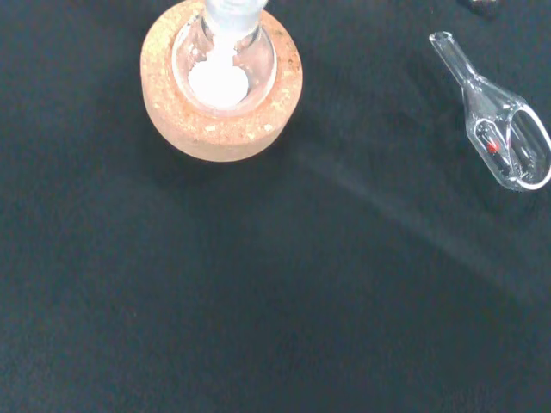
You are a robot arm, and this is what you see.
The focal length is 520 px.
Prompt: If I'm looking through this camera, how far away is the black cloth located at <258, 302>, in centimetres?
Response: It's 26.6cm away.

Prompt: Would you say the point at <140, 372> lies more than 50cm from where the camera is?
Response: No.

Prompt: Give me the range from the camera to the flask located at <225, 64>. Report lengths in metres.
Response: Around 0.247m.

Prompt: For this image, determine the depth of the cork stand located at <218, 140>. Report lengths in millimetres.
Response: Roughly 250mm from the viewpoint.

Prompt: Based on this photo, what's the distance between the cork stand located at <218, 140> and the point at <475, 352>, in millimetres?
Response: About 177mm.

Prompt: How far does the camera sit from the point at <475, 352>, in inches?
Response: Around 11.2in.

